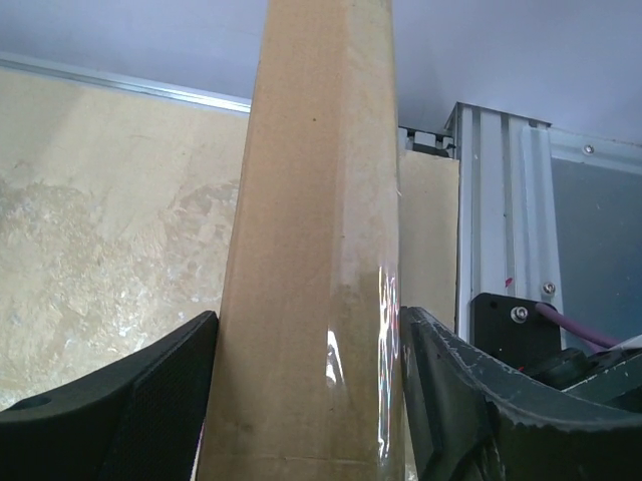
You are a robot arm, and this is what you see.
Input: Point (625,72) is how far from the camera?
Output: Point (625,72) sits about 35.8 cm away.
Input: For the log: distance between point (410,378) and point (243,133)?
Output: About 31.7 cm, straight-line.
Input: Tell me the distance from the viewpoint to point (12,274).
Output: That's 32.4 cm.
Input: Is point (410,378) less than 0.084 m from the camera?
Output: no
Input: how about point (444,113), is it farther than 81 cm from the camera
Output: no
